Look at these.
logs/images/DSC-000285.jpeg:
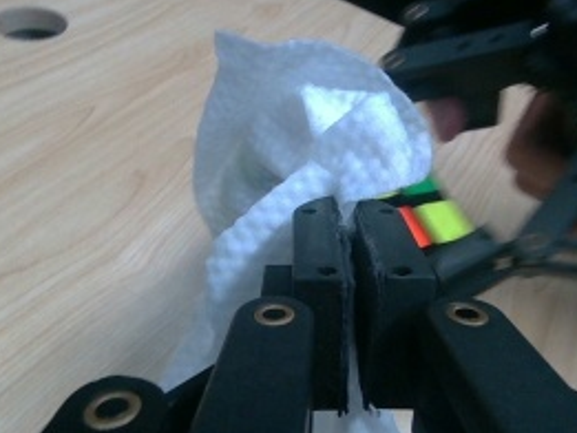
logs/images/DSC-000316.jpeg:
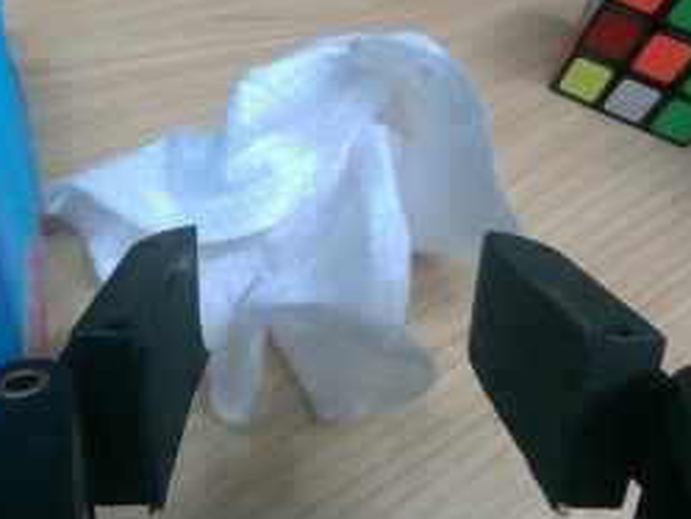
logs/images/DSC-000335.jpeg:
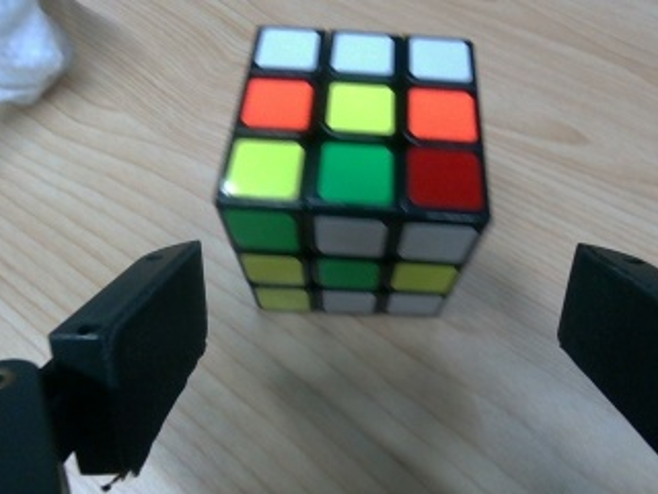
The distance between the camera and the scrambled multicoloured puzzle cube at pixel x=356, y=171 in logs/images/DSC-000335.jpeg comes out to 9 cm.
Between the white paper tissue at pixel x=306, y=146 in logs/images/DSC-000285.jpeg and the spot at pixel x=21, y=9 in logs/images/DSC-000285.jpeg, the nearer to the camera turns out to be the white paper tissue at pixel x=306, y=146 in logs/images/DSC-000285.jpeg.
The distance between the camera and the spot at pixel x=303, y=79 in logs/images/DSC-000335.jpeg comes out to 10 cm.
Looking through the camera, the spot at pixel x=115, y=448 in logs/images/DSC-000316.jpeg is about 7 cm away.
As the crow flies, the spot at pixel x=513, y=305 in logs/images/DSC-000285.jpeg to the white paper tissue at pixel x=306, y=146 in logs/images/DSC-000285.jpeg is 20 cm.
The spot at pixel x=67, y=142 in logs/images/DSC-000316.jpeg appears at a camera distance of 17 cm.
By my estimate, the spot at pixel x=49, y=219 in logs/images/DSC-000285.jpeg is 24 cm from the camera.
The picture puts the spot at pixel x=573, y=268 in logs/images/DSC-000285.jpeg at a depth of 13 cm.
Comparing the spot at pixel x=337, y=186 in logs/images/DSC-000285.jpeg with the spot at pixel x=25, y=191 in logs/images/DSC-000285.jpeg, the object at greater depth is the spot at pixel x=25, y=191 in logs/images/DSC-000285.jpeg.
